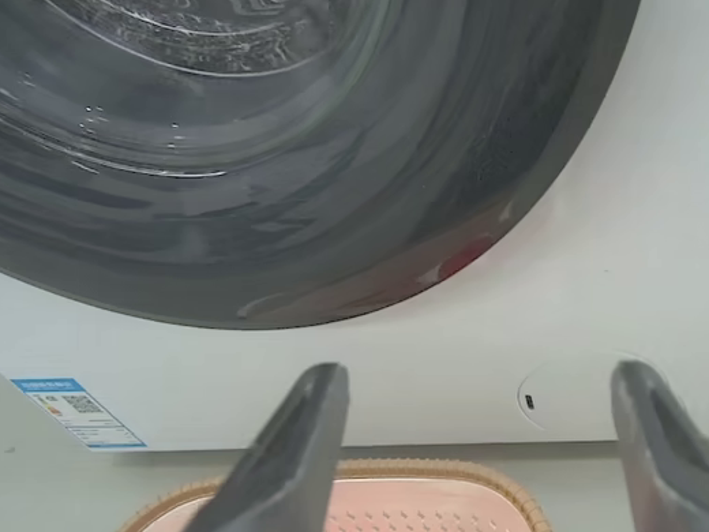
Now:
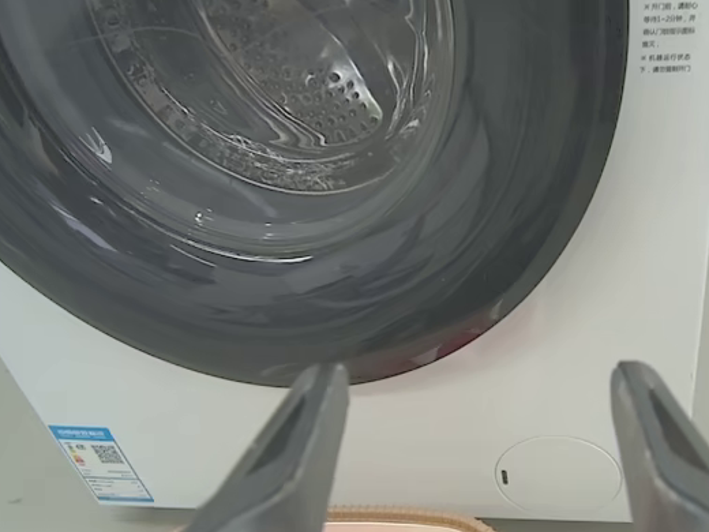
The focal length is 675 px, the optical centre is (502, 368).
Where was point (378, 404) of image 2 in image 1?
[377, 336]
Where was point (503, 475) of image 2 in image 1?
[528, 400]
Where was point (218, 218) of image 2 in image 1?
[136, 122]
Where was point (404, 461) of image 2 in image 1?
[412, 391]
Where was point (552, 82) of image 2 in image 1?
out of view
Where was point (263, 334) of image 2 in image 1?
[217, 266]
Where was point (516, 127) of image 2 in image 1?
out of view
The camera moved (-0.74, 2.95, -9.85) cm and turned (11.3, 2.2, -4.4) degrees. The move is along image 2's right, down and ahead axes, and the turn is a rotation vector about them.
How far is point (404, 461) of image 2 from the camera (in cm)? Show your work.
Match in image 1: (412, 391)
Lens distortion: small
Without the rotation = (412, 391) rotated by (-11.3, -2.2, 4.4) degrees = (376, 519)
Parallax in y = 519 - 461 = 58 px
Pixels from centre = 519 - 368 = 151 px
Depth = (focal length × move down - pixels from centre × move ahead) / parallax = (675 × 2.95 - 151 × (-9.85)) / 58 = (1991.25 - (-1487.35)) / 58 = 3478.6 / 58 = 60.0 cm
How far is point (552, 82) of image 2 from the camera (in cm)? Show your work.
Match in image 1: out of view, so can't triangulate
Depth by eye ≈ 38.9 cm
